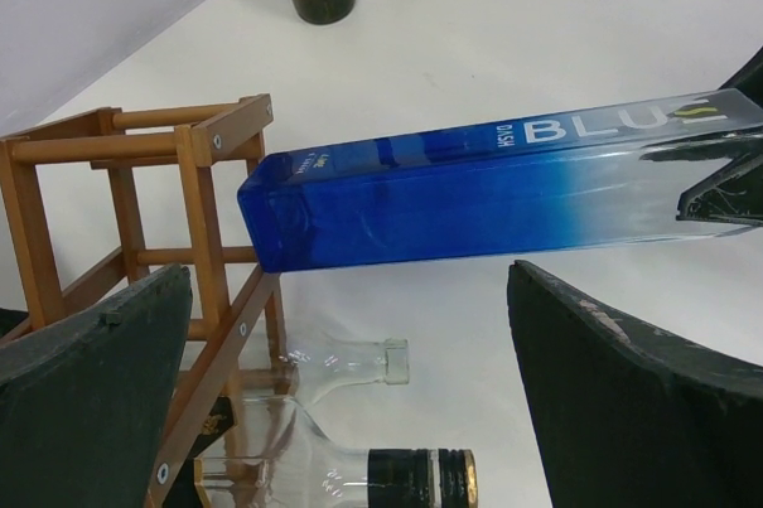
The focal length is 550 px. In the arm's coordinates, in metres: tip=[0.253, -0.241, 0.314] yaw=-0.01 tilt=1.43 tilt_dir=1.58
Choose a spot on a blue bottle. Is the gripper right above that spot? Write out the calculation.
Blue bottle: at (563, 180)
Going straight down, the gripper lands at: (413, 440)
Gap right in the picture ≈ 0.092 m
Gap up in the picture ≈ 0.089 m
Picture right, in the arm's axes = (cos(yaw), sin(yaw)) = (cos(-0.01), sin(-0.01)) = (1.000, -0.010)
Picture up, in the arm's axes = (-sin(yaw), cos(yaw)) = (0.010, 1.000)
Move = gap right · picture right + gap up · picture up = 0.092 · (1.000, -0.010) + 0.089 · (0.010, 1.000) = (0.093, 0.088) m
Goal = tip + move = (0.253, -0.241) + (0.093, 0.088) = (0.346, -0.153) m
Distance to move = √(0.093² + 0.088²) = 0.128 m
Lined up (within 0.02 m)? 0.128 ≥ 0.02, so no
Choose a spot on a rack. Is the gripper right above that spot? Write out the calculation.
Rack: at (213, 135)
Going straight down, the gripper lands at: (413, 440)
Gap right in the picture ≈ -0.080 m
Gap up in the picture ≈ 0.115 m
Picture right, in the arm's axes = (cos(yaw), sin(yaw)) = (cos(-0.01), sin(-0.01)) = (1.000, -0.010)
Picture up, in the arm's axes = (-sin(yaw), cos(yaw)) = (0.010, 1.000)
Move = gap right · picture right + gap up · picture up = -0.080 · (1.000, -0.010) + 0.115 · (0.010, 1.000) = (-0.079, 0.116) m
Goal = tip + move = (0.253, -0.241) + (-0.079, 0.116) = (0.174, -0.125) m
Distance to move = √((-0.079)² + 0.116²) = 0.140 m
Lined up (within 0.02 m)? 0.140 ≥ 0.02, so no
